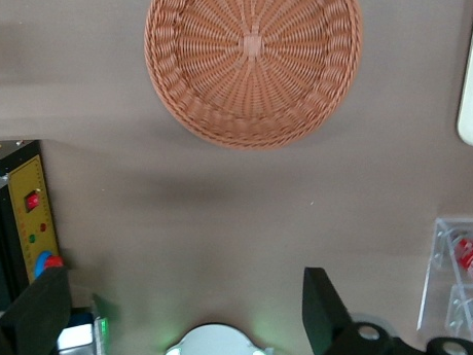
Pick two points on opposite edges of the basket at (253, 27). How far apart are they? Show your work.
Real size ≈ 28.8 cm
Opposite edges: (145, 37), (361, 37)
Size in the image = 361 − 145 = 216 px
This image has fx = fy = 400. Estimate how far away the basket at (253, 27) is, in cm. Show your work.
Depth = focal length × real size ÷ size in the image = 400 × 28.8 ÷ 216 = 53.3 cm
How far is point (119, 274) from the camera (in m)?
0.715
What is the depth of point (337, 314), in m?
0.115
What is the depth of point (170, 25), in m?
0.563
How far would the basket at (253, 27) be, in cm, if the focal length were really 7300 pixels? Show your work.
Depth = focal length × real size ÷ size in the image = 7300 × 28.8 ÷ 216 = 973.3 cm
